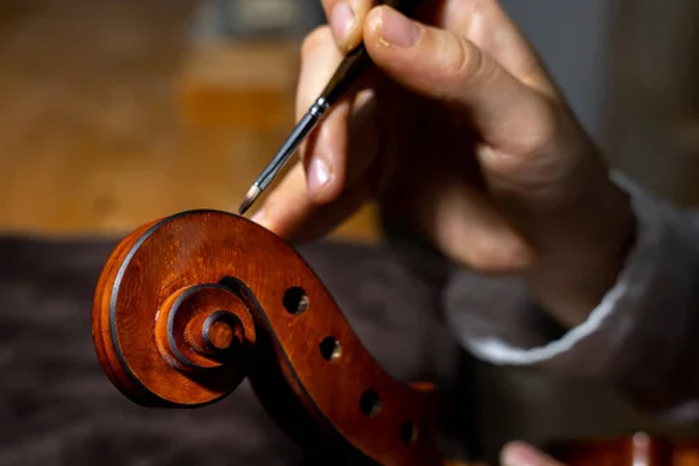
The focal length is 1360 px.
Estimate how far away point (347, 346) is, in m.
0.376
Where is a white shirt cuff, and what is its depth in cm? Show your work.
Location: (515, 302)
Endpoints: (462, 342), (657, 258)
Apparent size = sqrt((657 - 462)**2 + (342 - 258)**2) = 212 px
Physical size ~ 8.0 cm
Depth = focal length * physical size / apparent size = 1360 * 8.0 / 212 = 51.3 cm
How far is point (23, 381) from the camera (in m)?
0.513
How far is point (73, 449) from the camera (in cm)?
47.7
